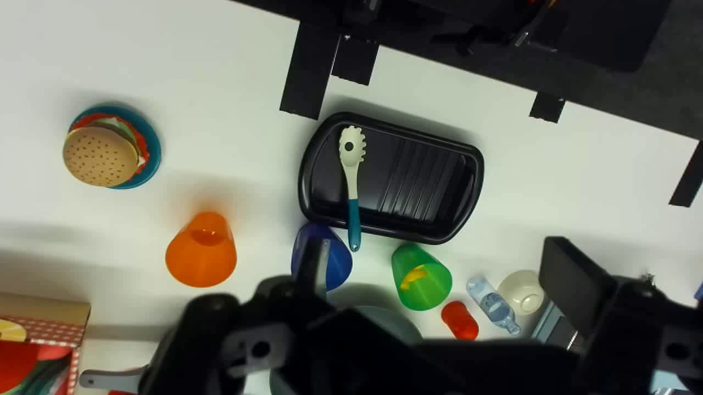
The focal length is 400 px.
Question: Hit the orange cup at 201,251 sideways toward the nearest side edge of the frame. Which way is that, left or right?
Answer: Left.

Question: Measuring horizontal pixel position from the image's left edge, is the orange cup at 201,251 nearer to that edge than the blue cup at 340,272?
Answer: Yes.

